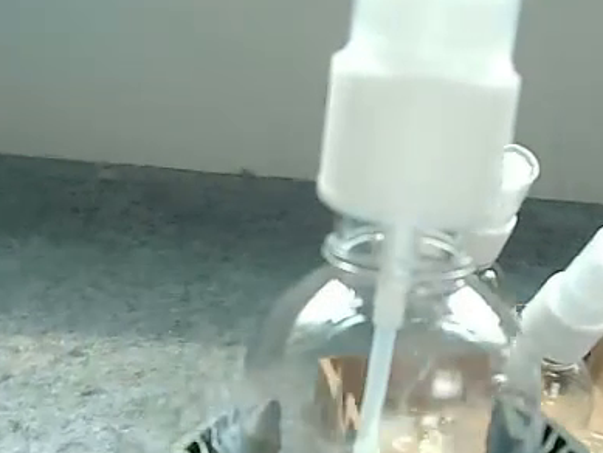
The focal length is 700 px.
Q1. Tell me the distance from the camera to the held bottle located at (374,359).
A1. 9 centimeters

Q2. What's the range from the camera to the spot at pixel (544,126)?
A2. 47 centimeters

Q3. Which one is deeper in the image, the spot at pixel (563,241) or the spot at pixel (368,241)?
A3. the spot at pixel (563,241)

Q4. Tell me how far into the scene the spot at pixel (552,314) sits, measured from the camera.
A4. 19 centimeters

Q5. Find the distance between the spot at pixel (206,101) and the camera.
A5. 47 centimeters

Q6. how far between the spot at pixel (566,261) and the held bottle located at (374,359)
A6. 38 centimeters

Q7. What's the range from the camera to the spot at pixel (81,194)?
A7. 45 centimeters

